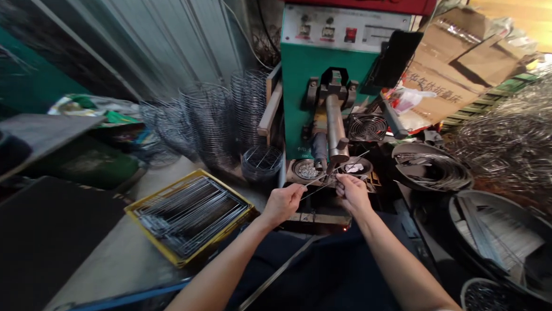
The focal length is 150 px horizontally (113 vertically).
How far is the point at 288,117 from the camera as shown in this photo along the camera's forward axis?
2.135 feet

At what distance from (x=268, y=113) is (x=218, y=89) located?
19.76 inches

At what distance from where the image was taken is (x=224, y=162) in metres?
1.122

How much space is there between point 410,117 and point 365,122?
0.452m

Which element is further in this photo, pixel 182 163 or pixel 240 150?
pixel 182 163

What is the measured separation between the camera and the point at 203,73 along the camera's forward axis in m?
1.181

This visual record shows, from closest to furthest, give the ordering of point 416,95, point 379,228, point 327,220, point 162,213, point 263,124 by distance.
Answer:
point 379,228 → point 263,124 → point 416,95 → point 327,220 → point 162,213

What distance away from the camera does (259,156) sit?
33.89 inches

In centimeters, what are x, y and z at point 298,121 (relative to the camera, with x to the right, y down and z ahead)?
(10.5, -20.6, 66.0)

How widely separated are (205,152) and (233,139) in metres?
0.199

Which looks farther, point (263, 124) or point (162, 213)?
point (162, 213)

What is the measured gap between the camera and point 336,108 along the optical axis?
379 mm

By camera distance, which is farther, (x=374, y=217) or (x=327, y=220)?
(x=327, y=220)

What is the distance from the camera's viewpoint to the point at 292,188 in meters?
0.335

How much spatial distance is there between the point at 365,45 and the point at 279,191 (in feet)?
1.789

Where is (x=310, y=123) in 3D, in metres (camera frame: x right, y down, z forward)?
(0.157, -0.191, 0.648)

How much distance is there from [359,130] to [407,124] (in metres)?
0.402

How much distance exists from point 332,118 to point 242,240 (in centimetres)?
38.9

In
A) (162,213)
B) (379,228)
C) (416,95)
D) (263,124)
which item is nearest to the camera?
(379,228)

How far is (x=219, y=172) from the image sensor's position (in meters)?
1.274

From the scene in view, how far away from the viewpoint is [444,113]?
0.712 m

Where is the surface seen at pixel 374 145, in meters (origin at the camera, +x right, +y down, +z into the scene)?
(0.641, -0.084, 0.853)

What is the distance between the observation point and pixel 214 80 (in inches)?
47.53
